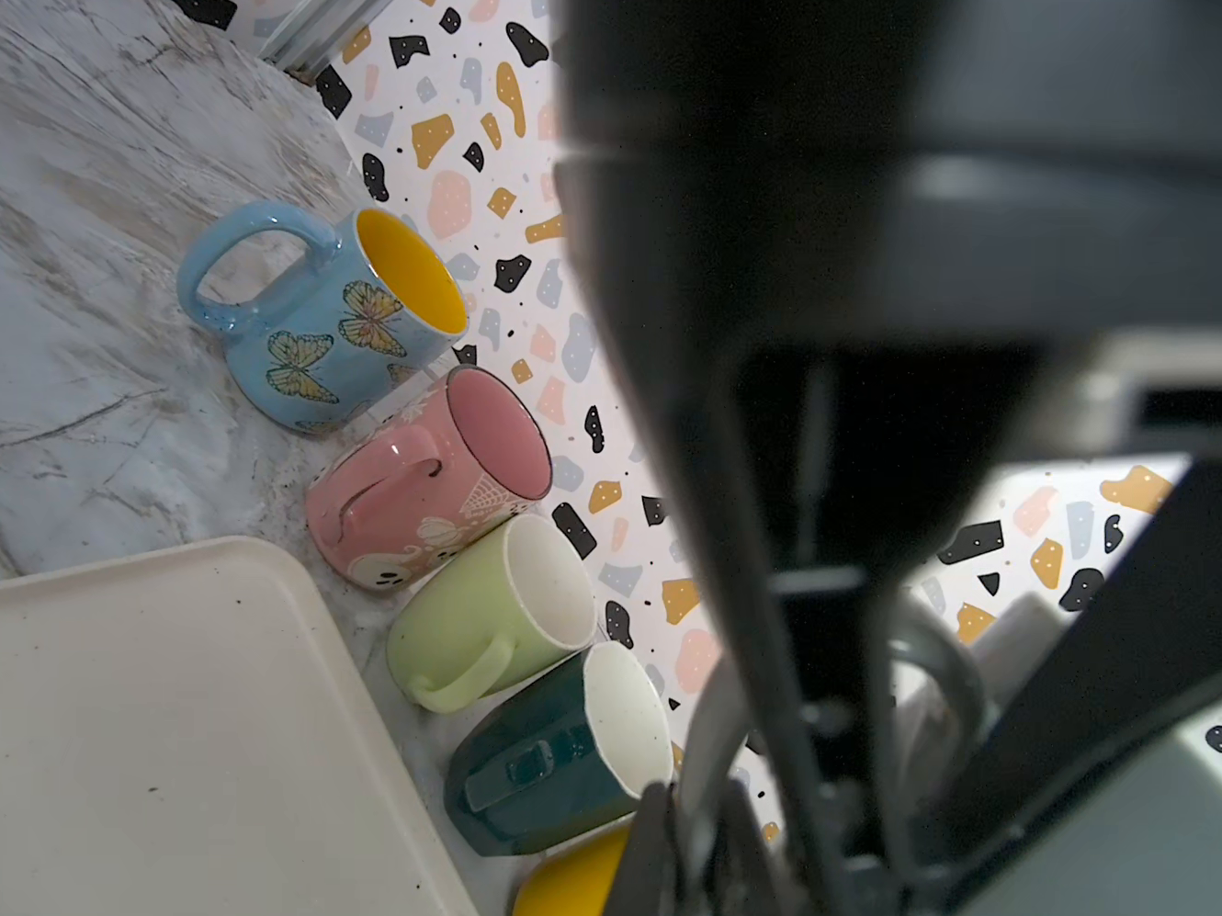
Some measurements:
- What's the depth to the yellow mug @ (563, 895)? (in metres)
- It's roughly 0.332 metres from the lens.
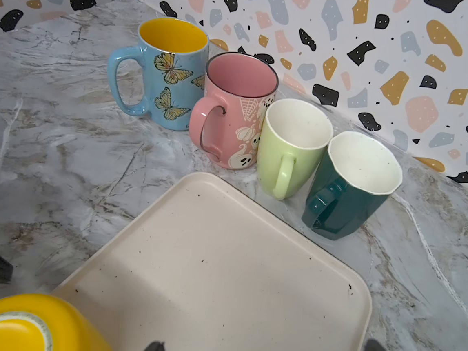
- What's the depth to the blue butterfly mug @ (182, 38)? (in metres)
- It's roughly 0.380 metres from the lens.
